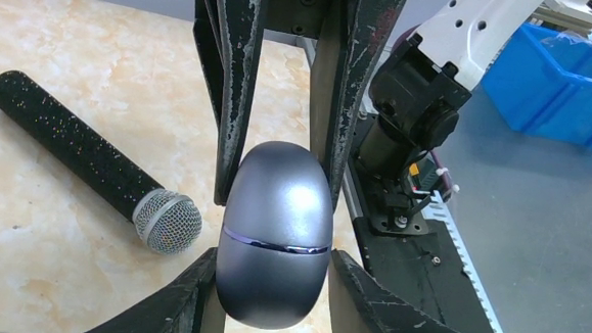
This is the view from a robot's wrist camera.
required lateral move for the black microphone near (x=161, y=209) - Left.
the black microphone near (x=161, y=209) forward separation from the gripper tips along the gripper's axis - 0.132m.
